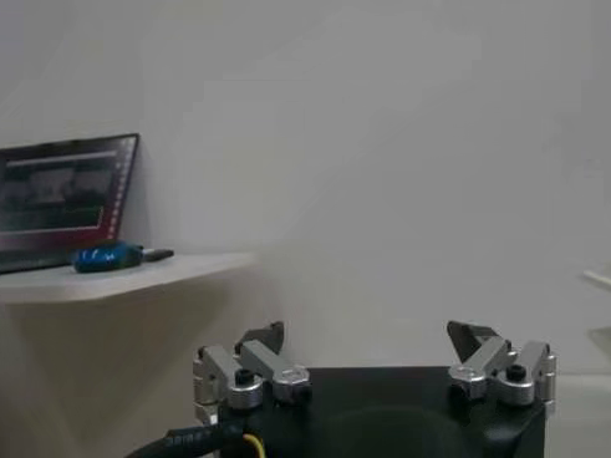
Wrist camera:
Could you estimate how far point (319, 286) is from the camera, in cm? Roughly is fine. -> 72cm
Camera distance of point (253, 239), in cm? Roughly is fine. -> 75cm
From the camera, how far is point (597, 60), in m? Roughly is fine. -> 0.57m
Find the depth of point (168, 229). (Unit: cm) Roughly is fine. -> 81cm
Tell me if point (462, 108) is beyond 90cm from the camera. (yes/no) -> no
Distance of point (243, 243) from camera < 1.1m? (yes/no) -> yes
